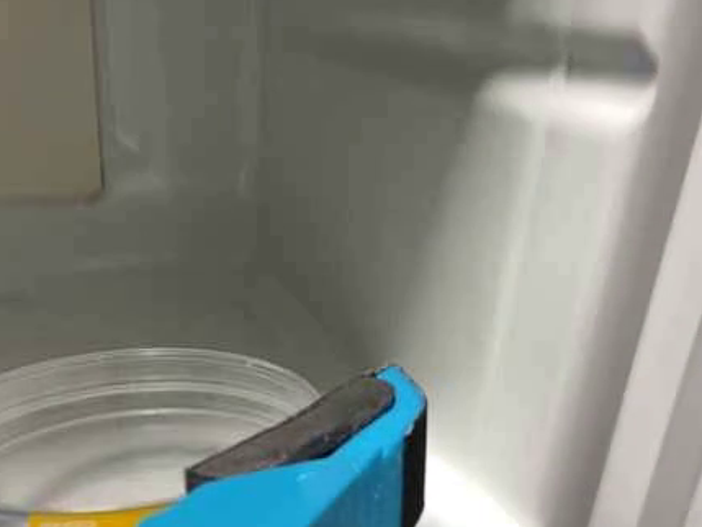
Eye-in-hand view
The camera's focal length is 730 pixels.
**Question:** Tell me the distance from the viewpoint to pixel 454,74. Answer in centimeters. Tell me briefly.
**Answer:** From the viewpoint of this photo, pixel 454,74 is 26.5 cm away.

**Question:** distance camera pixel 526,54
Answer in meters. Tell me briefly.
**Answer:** Pixel 526,54 sits 0.230 m from the camera.

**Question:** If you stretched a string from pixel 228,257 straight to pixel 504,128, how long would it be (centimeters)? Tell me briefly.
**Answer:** The straight-line distance between pixel 228,257 and pixel 504,128 is 24.1 cm.

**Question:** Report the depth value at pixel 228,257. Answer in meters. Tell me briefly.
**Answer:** From the lens, pixel 228,257 is about 0.443 m away.

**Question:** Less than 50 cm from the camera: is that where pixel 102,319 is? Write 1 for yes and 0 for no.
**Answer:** 1

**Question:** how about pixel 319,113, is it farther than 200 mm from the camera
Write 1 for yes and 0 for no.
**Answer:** 1

